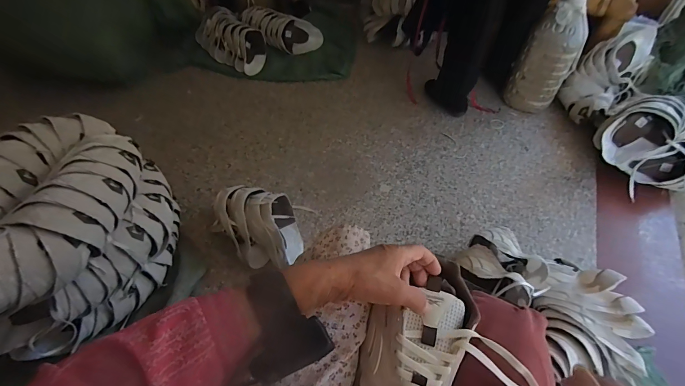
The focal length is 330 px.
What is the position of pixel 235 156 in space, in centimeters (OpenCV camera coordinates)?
(-38.7, -13.1, 119.1)

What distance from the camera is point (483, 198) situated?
1.075 metres

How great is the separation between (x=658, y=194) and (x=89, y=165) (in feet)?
5.249

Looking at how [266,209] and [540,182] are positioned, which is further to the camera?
[540,182]

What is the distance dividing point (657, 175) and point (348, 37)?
1.596 metres

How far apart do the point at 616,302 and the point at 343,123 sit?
975 millimetres

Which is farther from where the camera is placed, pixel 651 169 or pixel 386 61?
pixel 386 61

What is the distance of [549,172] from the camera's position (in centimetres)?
115.5

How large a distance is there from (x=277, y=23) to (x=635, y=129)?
1.525m

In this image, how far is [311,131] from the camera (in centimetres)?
127.4

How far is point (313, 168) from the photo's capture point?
115.1 cm

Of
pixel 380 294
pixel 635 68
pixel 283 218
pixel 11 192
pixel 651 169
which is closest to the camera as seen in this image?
pixel 380 294

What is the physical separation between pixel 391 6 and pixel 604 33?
0.905m

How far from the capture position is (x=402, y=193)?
1.084 m

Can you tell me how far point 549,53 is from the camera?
1.178 metres

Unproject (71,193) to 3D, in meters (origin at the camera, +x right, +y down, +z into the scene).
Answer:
(-0.510, 0.001, 0.621)

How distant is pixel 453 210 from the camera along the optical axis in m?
1.047

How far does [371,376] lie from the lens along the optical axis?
0.374 m

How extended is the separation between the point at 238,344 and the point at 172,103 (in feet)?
4.370

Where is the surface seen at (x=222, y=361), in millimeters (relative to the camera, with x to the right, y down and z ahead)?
(-102, 143, 279)

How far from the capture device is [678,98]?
1046mm

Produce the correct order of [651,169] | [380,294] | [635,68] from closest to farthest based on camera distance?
[380,294], [651,169], [635,68]
